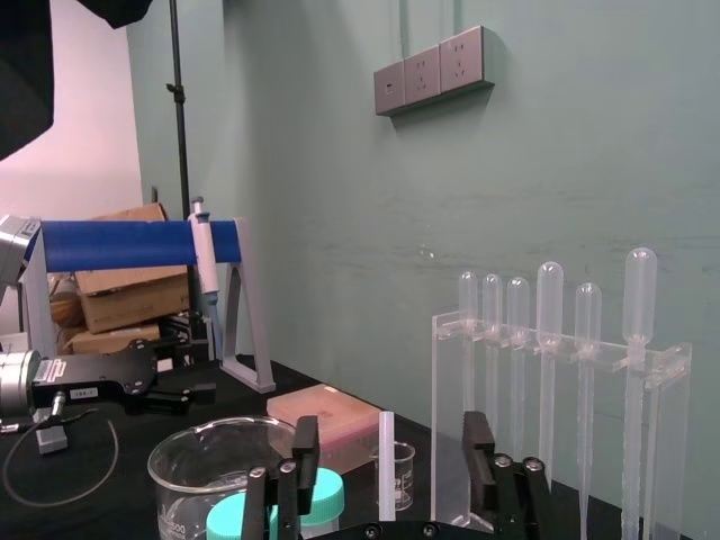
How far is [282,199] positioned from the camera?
4.242ft

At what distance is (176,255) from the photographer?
64.0cm

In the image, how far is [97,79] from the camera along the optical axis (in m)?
2.29

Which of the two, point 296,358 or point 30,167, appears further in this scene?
point 30,167

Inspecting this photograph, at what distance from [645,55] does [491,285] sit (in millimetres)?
481

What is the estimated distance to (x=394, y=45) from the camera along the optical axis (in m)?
0.90

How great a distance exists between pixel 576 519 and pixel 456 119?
0.65 metres

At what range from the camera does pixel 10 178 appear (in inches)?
81.56

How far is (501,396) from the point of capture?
2.288 ft

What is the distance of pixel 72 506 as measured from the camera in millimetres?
413

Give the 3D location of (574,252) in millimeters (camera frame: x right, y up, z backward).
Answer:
(315, 37, -663)

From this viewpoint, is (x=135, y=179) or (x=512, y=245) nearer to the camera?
(x=512, y=245)

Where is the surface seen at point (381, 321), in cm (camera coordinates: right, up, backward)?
(4.0, -10.0, -100.9)

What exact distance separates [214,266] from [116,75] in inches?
90.14

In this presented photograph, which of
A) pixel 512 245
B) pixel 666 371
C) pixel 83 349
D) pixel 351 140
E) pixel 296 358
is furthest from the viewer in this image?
pixel 83 349

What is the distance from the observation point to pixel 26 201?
211.3cm

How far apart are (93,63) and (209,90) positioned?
115.0 cm
